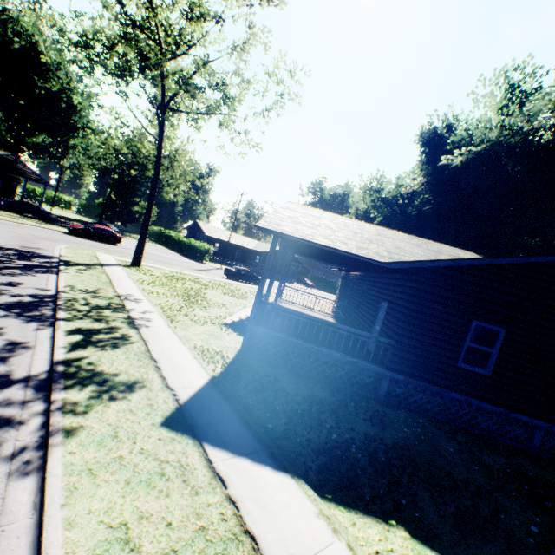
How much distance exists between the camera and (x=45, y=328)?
7.52 m

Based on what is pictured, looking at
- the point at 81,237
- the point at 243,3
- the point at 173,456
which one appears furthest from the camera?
the point at 81,237

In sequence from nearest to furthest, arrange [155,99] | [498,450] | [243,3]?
1. [498,450]
2. [243,3]
3. [155,99]

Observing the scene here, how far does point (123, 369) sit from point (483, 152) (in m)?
23.9

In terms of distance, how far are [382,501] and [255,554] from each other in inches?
108

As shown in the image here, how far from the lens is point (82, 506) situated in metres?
3.27

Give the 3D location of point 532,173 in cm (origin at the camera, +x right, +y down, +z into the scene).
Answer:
(2108, -863, 2291)

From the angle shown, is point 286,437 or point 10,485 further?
point 286,437

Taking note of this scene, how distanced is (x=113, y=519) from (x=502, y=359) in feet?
35.5

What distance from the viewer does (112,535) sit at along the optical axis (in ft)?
10.1

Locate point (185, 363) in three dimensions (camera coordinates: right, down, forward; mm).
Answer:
(-2547, 2379, 7652)

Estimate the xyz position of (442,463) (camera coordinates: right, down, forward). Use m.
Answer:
(4.01, 4.51, 6.73)

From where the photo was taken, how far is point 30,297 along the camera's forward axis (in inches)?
365

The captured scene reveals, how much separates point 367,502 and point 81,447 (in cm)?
464

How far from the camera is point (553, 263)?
28.7ft

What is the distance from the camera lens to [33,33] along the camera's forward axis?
4934 centimetres

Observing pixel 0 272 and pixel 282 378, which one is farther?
pixel 0 272

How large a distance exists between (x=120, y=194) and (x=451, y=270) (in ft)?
225

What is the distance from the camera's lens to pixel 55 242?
21.3 m

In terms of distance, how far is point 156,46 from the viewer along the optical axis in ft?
60.2

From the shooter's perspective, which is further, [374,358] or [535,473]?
[374,358]

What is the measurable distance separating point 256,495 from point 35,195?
97561mm

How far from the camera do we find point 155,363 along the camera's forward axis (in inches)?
282
